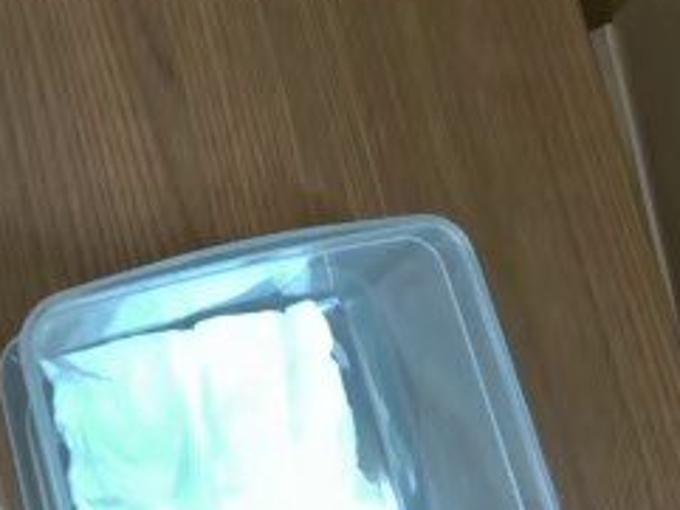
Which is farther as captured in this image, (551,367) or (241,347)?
(551,367)

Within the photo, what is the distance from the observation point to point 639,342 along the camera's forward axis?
1.766ft

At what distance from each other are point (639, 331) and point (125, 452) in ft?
0.982

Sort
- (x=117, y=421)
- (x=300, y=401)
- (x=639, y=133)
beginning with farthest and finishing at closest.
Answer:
(x=639, y=133) → (x=300, y=401) → (x=117, y=421)

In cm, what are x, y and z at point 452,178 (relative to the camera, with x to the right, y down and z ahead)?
(5.7, -4.0, 51.7)

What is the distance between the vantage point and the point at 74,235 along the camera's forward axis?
42.2 centimetres

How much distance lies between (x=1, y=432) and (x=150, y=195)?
0.135 m

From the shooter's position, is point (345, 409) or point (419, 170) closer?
point (345, 409)

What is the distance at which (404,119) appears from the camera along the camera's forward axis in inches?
20.26

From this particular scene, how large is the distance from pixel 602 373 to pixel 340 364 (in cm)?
16.0

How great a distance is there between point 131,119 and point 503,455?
0.768 ft

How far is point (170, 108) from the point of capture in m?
0.460

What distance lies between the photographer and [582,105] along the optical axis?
0.567 metres

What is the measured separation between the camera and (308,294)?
0.438 m

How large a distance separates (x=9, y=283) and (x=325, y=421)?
160mm

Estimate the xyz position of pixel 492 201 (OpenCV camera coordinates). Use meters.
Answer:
(0.079, -0.028, 0.523)

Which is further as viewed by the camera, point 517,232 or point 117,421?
point 517,232

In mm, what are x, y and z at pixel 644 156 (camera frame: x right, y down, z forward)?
(179, -58, 603)

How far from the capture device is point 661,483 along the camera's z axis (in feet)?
1.706

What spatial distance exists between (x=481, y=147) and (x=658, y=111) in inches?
5.07

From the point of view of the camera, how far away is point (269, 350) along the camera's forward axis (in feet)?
1.398

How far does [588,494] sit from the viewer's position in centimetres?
49.9

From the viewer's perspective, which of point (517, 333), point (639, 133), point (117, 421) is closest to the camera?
point (117, 421)
